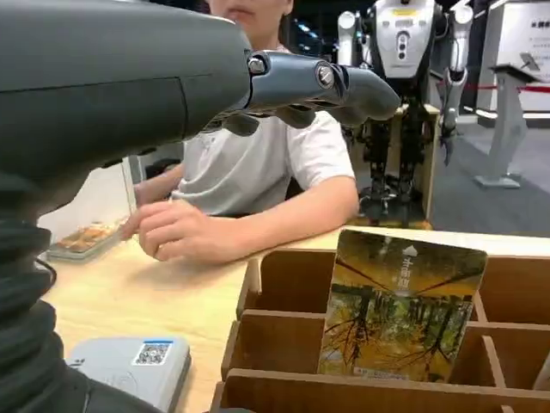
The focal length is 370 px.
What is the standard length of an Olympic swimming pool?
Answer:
An Olympic swimming pool is 50 metres long.
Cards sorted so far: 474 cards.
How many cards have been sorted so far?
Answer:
474 cards.
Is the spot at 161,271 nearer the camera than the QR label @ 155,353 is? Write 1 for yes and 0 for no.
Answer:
0
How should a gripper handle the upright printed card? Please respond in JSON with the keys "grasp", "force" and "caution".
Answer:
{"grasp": "pinch the upper edge between two fingers", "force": "light", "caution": "avoid bending the card or scratching its printed face"}
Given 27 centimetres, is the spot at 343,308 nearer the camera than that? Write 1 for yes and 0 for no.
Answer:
1
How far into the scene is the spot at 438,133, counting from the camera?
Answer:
Approximately 198.7 centimetres.
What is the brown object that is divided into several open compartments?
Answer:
It is a compartmented wooden organiser tray.
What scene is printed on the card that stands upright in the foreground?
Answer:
Trees in golden and green tones.
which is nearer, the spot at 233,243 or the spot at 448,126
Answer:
The spot at 233,243 is closer.
